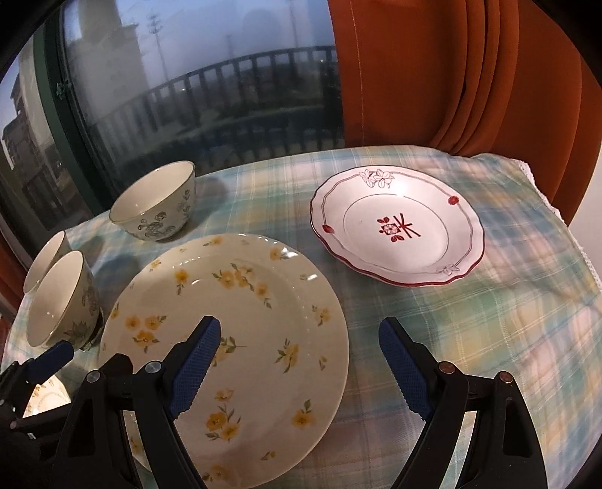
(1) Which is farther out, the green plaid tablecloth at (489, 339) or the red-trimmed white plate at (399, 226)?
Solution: red-trimmed white plate
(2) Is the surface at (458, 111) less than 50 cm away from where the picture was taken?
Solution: Yes.
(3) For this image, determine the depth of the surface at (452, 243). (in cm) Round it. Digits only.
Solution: 19
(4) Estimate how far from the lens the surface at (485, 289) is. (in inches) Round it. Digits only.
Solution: 6
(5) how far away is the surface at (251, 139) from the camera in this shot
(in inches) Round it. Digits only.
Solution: 19
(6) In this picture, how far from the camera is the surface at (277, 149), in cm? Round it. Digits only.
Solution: 51
